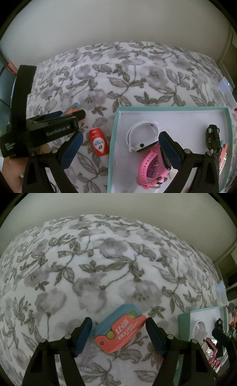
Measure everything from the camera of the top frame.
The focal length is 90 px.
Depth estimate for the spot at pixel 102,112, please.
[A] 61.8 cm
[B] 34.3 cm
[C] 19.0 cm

C

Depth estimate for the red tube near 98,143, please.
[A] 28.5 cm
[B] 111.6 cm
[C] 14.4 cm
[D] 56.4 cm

C

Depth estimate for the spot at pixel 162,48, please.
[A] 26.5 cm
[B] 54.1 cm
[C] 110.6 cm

A

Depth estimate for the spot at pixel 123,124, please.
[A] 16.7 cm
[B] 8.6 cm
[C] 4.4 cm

A

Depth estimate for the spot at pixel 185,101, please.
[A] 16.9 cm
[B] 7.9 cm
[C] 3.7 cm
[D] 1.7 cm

A

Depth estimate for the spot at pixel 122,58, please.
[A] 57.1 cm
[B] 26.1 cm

B

